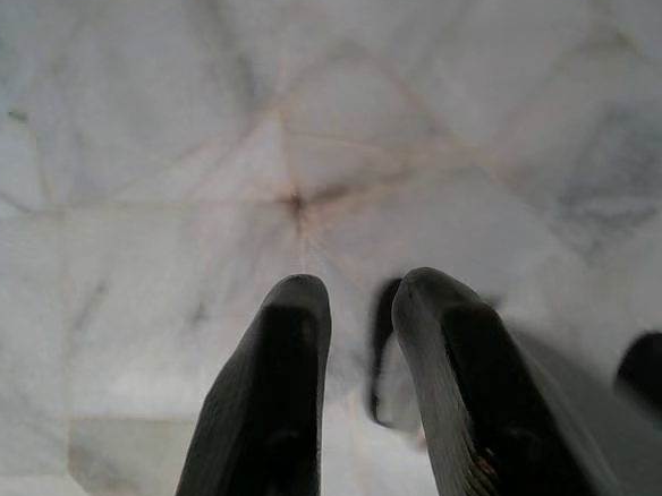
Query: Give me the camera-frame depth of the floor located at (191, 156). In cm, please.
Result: 69.6 centimetres
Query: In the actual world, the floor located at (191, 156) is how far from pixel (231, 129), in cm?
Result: 7.4 centimetres
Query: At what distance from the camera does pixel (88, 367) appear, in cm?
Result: 70.2 centimetres
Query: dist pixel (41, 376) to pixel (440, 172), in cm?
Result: 68.2 centimetres
